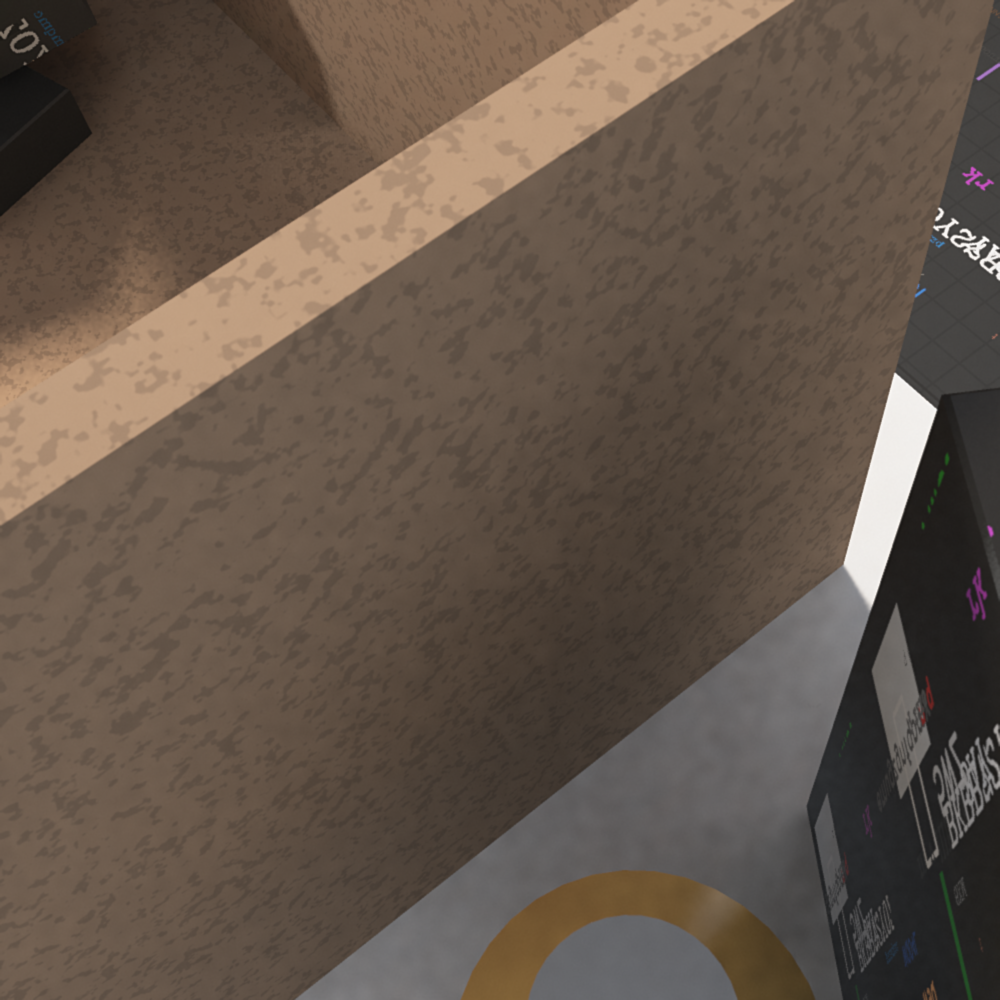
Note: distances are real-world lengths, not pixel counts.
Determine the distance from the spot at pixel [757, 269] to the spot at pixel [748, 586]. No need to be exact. 0.13 m
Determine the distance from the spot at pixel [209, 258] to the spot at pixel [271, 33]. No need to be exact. 0.09 m
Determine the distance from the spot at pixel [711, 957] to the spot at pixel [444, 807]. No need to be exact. 0.12 m
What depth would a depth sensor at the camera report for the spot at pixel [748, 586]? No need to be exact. 0.33 m
